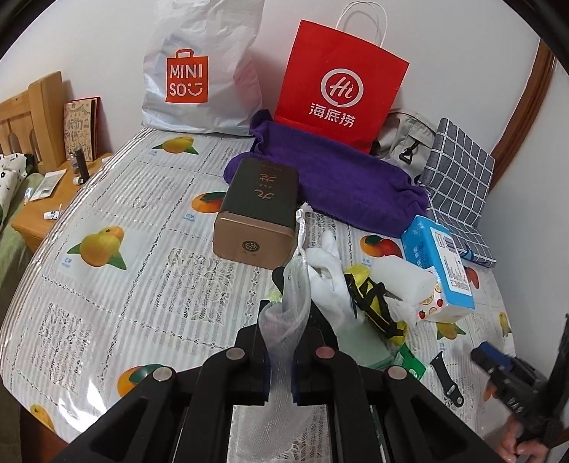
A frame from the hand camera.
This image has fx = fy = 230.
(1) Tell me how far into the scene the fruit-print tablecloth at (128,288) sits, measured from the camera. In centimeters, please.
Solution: ~20 centimeters.
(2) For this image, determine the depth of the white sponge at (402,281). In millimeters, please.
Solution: ~250 millimeters.
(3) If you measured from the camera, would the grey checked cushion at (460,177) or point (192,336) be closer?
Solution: Point (192,336).
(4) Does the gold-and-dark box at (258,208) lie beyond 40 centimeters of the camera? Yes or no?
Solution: No.
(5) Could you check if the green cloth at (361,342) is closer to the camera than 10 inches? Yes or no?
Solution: Yes.
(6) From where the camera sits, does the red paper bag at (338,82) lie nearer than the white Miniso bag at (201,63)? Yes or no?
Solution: No.
